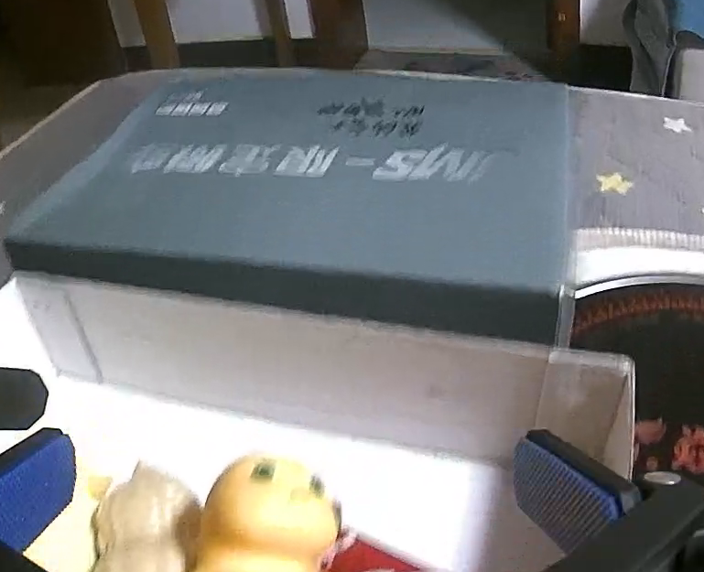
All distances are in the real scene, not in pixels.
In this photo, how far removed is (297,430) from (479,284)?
100mm

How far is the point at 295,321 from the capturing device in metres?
0.259

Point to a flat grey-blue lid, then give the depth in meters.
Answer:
(321, 205), 0.284 meters

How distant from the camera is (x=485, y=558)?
226 millimetres

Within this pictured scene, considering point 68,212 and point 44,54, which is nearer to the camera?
point 68,212

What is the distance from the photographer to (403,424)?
26.7cm

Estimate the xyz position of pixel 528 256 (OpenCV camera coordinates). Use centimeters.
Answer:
(6.4, -1.0, 24.4)

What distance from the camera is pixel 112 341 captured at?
29.5 centimetres

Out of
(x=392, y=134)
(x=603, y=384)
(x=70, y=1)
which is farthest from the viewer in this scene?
(x=70, y=1)

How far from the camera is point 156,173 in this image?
0.322 m

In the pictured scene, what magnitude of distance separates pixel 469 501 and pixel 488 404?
0.121 ft

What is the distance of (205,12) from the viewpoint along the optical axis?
7.020 feet

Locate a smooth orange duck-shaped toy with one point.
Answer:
(266, 544)

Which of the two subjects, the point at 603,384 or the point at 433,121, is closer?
the point at 603,384

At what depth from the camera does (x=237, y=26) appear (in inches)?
84.21

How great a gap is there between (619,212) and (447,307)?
187 millimetres

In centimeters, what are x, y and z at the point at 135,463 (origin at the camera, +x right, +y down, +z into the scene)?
(-8.5, 7.1, 26.0)

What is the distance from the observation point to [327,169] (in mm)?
307

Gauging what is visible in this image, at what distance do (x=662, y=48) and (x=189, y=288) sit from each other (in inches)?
45.17
